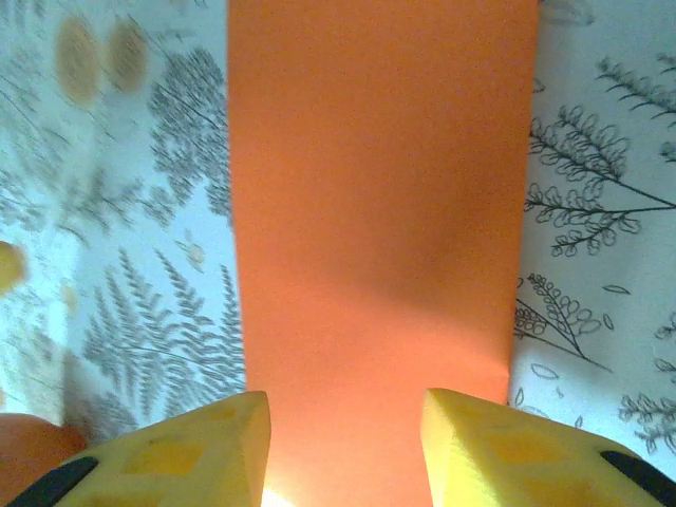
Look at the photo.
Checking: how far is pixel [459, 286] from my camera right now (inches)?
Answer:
It's about 4.4 inches away.
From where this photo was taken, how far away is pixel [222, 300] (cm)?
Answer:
About 16.8 centimetres.
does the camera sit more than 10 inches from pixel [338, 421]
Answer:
Nope.
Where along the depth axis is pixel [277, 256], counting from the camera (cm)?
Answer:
14.7 centimetres from the camera.
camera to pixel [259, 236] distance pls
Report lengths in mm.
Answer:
Roughly 150 millimetres.
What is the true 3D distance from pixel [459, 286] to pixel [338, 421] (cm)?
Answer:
Somewhere around 6.9 centimetres.
